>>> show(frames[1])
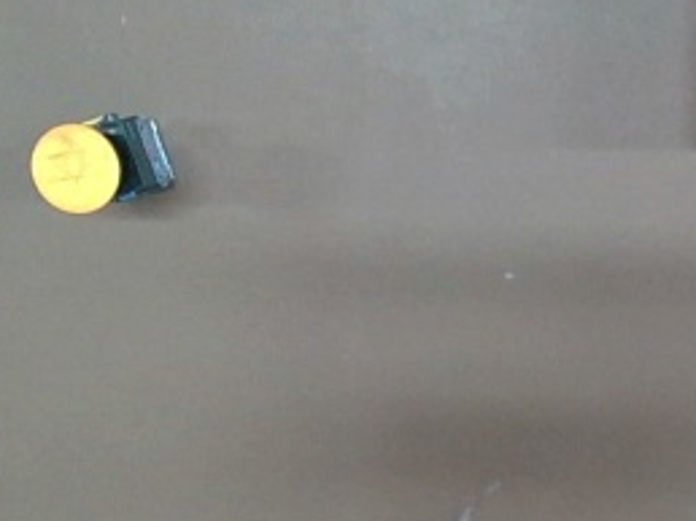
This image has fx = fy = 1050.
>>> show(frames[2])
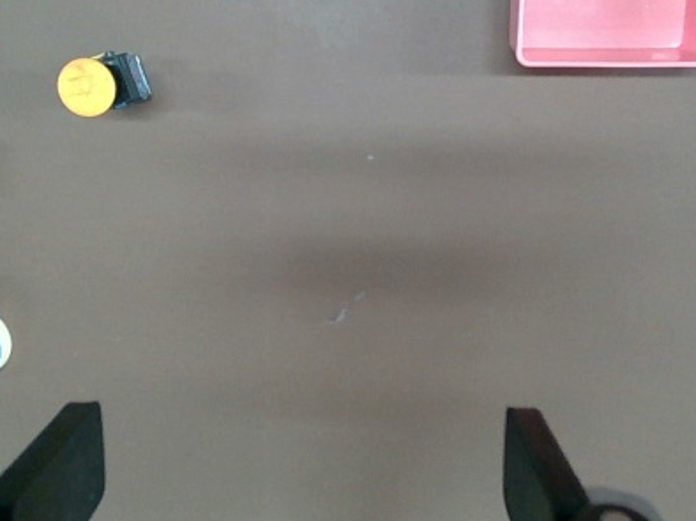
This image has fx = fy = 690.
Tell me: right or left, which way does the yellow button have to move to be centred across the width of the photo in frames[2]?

Right

